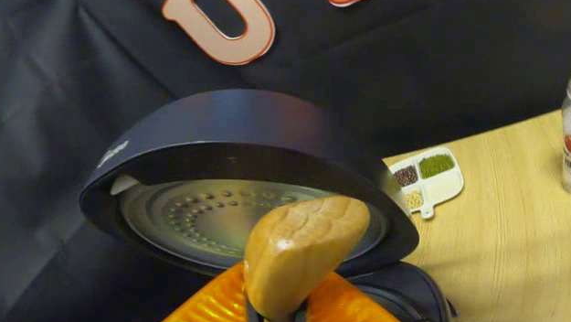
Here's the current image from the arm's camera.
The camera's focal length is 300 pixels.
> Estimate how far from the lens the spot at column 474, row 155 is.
49.9 cm
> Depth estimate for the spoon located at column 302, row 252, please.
8.6 cm
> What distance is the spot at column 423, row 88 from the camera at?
56.6 cm
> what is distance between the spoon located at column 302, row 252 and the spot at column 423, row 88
59.8 cm
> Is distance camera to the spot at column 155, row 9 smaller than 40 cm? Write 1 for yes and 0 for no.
0
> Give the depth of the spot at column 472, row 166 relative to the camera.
48.2 cm
